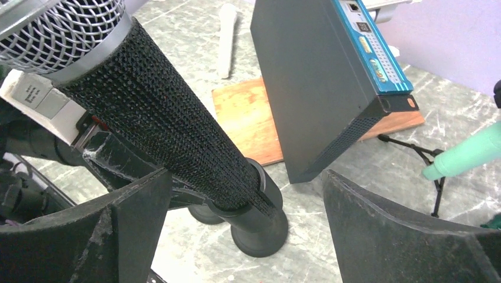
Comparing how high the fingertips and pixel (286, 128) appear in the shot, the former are lower.
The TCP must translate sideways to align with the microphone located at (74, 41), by 48mm left.
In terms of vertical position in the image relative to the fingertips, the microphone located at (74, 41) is further up.
